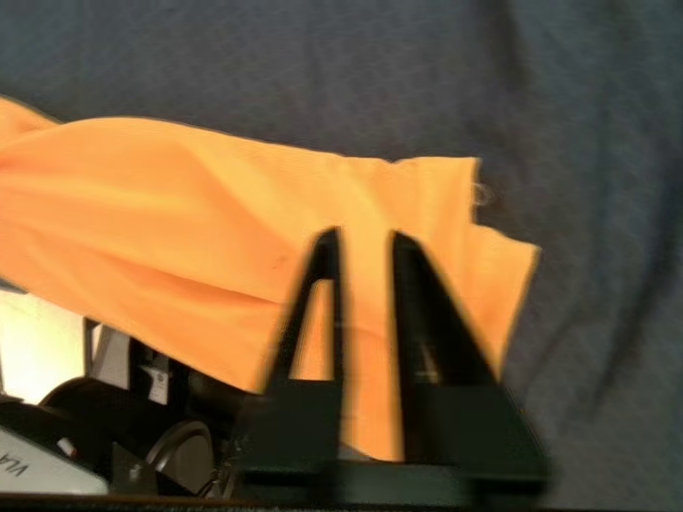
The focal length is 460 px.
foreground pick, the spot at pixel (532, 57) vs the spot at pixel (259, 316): spot at pixel (532, 57)
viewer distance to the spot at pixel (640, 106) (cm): 16.1
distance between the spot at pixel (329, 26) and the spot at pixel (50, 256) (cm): 22.1
